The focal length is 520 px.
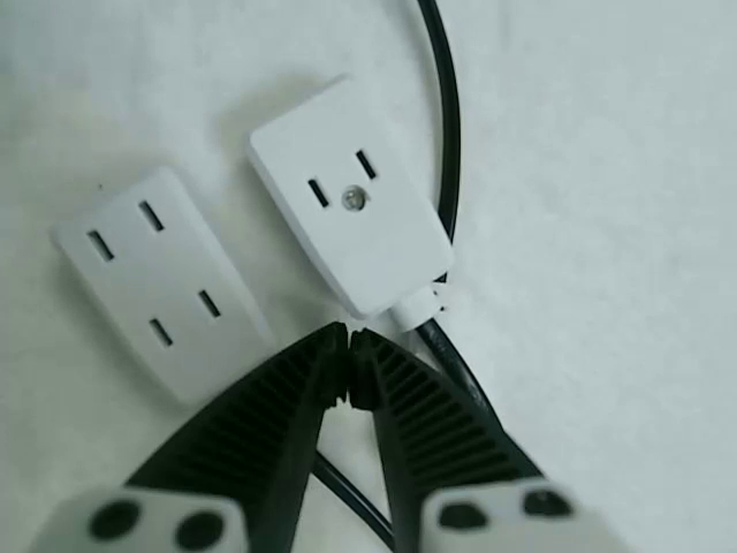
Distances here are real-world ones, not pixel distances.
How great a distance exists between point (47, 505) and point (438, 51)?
0.533 ft

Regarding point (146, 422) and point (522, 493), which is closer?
point (522, 493)

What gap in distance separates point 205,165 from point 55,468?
9.0 cm

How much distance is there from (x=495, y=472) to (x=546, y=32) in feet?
0.396

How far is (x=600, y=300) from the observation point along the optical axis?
0.154 meters

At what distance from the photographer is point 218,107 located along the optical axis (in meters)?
0.142

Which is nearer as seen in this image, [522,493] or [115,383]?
[522,493]

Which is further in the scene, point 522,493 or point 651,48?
point 651,48

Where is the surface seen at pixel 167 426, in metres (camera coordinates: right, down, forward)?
(-0.057, 0.041, 0.142)

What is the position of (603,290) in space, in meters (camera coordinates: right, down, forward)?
(0.066, 0.004, 0.153)

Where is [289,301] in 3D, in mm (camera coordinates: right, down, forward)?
(-25, 7, 144)

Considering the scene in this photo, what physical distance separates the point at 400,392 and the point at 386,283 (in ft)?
0.118

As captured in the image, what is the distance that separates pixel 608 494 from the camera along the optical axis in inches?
6.24

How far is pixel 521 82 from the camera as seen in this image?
0.146m

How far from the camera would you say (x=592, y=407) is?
157mm

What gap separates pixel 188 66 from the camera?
0.141m

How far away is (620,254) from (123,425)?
0.147 metres

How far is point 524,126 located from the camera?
0.146 m

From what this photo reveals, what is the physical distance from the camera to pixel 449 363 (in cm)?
14.5

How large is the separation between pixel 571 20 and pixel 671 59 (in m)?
0.032

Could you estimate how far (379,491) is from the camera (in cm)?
15.2
